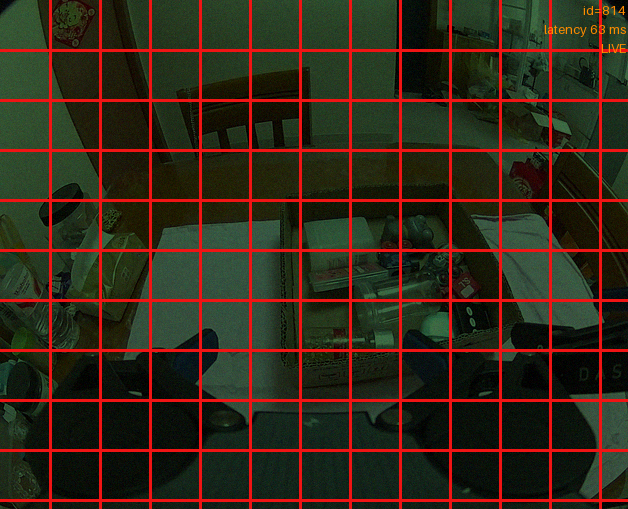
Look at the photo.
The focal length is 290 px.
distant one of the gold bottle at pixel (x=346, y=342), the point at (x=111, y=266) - The point at (x=111, y=266).
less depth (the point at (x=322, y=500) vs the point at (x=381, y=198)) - The point at (x=322, y=500).
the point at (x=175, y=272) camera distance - 16 inches.
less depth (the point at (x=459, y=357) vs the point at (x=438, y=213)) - The point at (x=459, y=357).
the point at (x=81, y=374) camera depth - 3 inches.
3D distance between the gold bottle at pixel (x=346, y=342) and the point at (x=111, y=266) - 13 inches.
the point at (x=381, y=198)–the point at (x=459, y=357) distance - 14 inches.
